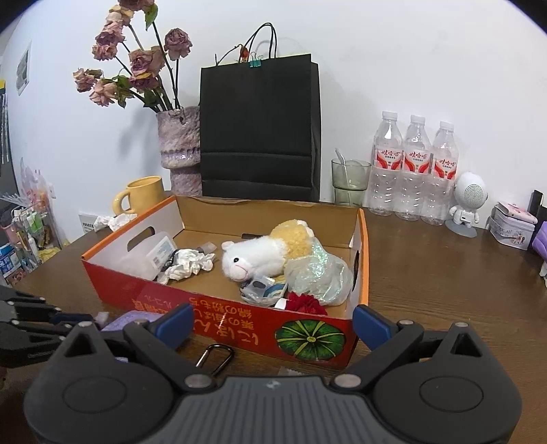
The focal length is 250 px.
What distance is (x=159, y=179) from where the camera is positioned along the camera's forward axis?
0.587 metres

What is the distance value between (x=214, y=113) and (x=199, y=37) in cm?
28.6

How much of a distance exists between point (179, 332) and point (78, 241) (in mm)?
544

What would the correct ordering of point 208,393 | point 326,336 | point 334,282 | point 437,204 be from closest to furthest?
point 208,393, point 326,336, point 334,282, point 437,204

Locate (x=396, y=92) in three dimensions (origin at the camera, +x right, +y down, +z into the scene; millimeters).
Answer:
(263, -331, 429)

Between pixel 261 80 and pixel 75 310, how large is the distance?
20.25 inches

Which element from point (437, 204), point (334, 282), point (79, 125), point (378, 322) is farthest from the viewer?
point (79, 125)

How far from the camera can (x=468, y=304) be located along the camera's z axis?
0.880 ft

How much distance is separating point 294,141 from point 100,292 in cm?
41.5

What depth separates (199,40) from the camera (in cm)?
49.3

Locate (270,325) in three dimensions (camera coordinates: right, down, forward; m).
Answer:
(-0.003, 0.065, 0.202)

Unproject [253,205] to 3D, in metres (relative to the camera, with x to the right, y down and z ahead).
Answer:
(-0.034, -0.066, 0.408)

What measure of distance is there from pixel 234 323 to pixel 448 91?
60.1 cm

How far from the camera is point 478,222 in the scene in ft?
1.574

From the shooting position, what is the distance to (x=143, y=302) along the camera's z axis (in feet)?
0.807

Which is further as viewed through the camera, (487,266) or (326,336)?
(487,266)

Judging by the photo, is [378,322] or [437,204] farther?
[437,204]

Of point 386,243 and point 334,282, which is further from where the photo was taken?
point 386,243

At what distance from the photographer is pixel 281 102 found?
427 mm

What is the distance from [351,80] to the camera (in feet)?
1.483

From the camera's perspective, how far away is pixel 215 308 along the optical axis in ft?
0.692

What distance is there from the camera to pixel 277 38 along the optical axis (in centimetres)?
44.7

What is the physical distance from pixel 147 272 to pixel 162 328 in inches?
9.16
